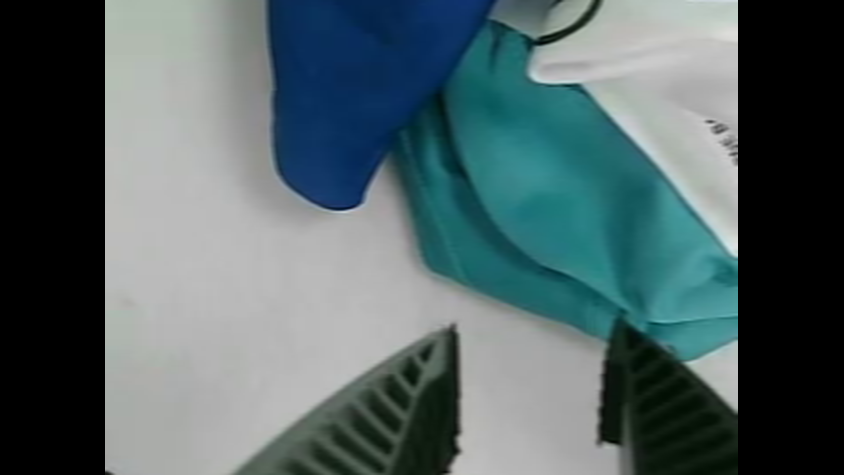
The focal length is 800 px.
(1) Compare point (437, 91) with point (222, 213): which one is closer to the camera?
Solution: For point (437, 91) versus point (222, 213), closer to the camera is point (437, 91).
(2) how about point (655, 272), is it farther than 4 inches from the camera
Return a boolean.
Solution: True
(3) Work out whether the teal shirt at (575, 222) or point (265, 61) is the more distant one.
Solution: Between the teal shirt at (575, 222) and point (265, 61), the greater distance from the camera belongs to point (265, 61).
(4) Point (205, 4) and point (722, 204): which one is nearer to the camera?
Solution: Of point (205, 4) and point (722, 204), nearest the camera position is point (722, 204).
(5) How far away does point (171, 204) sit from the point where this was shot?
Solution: The depth of point (171, 204) is 13.1 inches.
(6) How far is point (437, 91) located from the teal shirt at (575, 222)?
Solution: Measured point to point, point (437, 91) and the teal shirt at (575, 222) are 2.6 inches apart.
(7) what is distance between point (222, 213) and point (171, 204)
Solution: Measured in 3D, the distance from point (222, 213) to point (171, 204) is 0.9 inches.
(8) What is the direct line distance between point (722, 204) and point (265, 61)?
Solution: Measured point to point, point (722, 204) and point (265, 61) are 7.2 inches apart.
